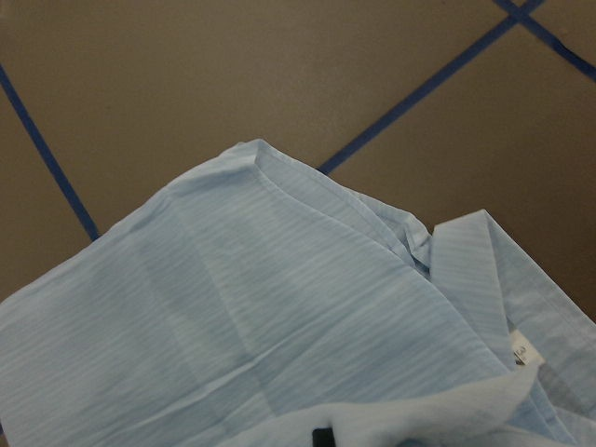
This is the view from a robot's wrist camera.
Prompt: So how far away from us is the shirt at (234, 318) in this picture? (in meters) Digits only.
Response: 0.32

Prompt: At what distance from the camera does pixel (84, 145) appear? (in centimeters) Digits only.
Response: 40

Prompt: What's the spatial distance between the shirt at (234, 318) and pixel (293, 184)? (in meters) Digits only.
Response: 0.11

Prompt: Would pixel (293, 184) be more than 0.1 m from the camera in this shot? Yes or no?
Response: Yes

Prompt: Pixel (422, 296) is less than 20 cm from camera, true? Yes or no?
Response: No

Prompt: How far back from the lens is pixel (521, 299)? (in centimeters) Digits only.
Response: 29

